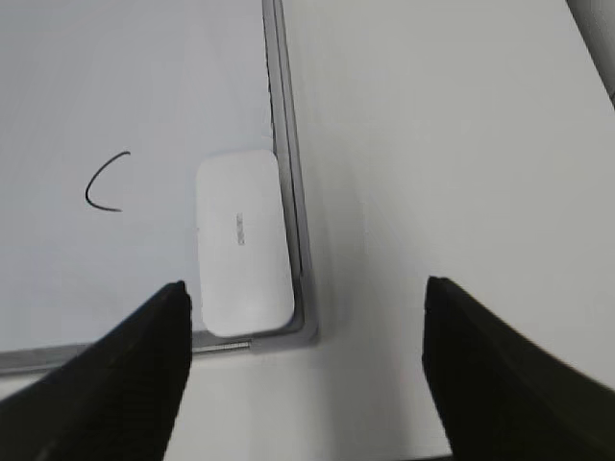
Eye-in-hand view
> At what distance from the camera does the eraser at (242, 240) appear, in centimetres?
32.7 centimetres.
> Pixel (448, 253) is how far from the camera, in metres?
0.347 metres.
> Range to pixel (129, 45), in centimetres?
43.6 centimetres.
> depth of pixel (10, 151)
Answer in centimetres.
39.7 centimetres.
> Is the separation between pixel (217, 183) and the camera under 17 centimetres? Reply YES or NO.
NO.
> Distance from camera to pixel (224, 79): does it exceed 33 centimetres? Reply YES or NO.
YES.
